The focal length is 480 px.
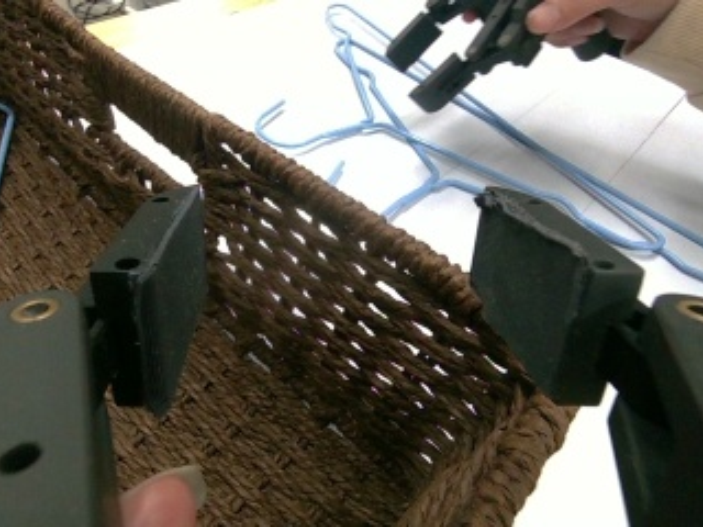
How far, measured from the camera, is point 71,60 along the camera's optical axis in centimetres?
21.8

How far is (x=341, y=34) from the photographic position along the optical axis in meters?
0.494

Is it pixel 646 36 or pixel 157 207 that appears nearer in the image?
pixel 157 207

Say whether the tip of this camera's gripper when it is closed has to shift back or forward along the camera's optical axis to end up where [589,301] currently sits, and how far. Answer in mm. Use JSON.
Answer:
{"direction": "back", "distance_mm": 28}

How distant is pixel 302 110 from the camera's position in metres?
0.390

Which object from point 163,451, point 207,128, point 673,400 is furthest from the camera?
point 163,451

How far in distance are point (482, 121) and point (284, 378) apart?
0.302 metres

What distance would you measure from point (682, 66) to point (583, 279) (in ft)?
1.103

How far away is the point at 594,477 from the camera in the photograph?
0.231m

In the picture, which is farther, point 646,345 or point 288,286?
point 288,286

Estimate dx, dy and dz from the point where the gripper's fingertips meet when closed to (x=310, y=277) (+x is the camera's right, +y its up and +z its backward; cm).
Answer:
(-1.1, -1.0, -6.9)

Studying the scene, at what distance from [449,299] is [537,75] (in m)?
0.438

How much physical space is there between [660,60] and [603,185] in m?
0.091

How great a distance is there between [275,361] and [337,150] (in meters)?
0.190

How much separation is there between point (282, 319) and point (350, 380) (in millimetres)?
38

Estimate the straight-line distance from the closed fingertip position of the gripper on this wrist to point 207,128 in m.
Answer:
0.095

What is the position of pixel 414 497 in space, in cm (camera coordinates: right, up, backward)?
(2.6, -9.8, -20.2)

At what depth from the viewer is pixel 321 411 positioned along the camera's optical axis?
0.221m

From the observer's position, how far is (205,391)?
0.217m

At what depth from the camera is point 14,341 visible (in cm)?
6.4

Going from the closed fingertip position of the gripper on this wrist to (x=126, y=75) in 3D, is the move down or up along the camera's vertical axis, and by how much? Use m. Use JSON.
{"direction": "up", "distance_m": 0.075}

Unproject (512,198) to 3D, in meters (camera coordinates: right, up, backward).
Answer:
(0.035, 0.014, -0.107)

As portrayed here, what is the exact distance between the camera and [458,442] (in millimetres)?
161

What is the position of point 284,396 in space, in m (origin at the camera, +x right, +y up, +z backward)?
(-0.032, -0.063, -0.224)

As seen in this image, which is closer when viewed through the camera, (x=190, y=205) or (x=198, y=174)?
(x=190, y=205)

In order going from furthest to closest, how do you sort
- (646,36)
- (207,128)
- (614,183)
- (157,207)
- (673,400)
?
1. (614,183)
2. (646,36)
3. (207,128)
4. (157,207)
5. (673,400)

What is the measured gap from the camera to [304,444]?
21.0cm
